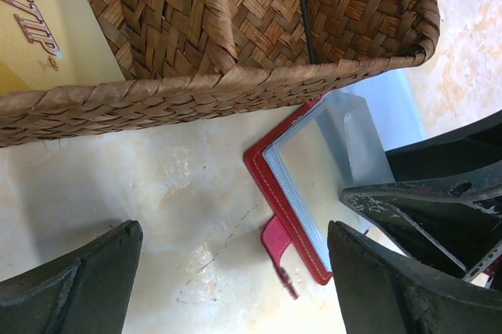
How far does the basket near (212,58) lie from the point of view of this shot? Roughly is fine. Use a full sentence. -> The depth at the basket near (212,58) is 98 mm.
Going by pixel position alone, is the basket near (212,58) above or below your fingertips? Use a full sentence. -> In the image, the basket near (212,58) is above the fingertips.
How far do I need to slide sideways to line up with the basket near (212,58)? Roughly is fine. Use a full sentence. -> The left/right gap between the gripper fingers and the basket near (212,58) measures 6 mm left.
